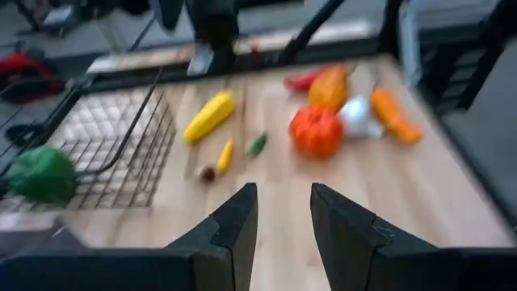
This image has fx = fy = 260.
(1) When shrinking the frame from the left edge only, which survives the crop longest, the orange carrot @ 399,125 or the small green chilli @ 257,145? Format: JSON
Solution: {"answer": "the orange carrot"}
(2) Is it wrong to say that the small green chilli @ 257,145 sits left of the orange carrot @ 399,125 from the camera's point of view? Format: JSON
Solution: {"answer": "no"}
